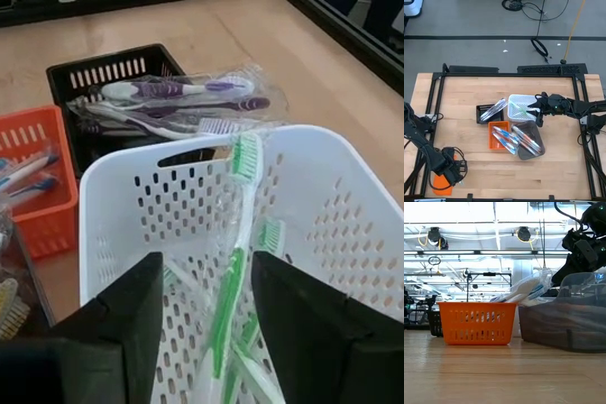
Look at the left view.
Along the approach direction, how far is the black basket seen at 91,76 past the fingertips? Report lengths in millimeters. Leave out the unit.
268
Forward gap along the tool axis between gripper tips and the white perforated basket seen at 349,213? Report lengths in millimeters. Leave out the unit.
88
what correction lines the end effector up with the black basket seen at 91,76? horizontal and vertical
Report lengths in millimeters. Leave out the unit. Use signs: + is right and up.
(-86, 48)
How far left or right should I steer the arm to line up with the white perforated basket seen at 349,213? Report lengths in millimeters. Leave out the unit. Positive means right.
87
